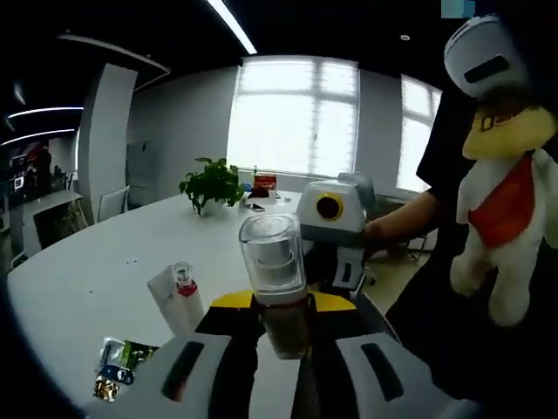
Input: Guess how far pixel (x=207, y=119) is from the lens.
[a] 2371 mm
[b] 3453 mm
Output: [a]
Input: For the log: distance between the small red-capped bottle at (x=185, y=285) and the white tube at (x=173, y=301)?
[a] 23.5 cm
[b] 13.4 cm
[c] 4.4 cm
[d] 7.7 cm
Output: [c]
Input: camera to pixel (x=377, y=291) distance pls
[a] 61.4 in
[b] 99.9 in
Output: [a]
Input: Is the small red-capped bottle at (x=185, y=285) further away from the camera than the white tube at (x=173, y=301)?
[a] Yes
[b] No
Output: [a]
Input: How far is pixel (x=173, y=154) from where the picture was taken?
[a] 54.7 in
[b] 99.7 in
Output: [b]
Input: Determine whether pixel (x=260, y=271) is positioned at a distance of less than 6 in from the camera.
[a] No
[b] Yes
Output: [b]
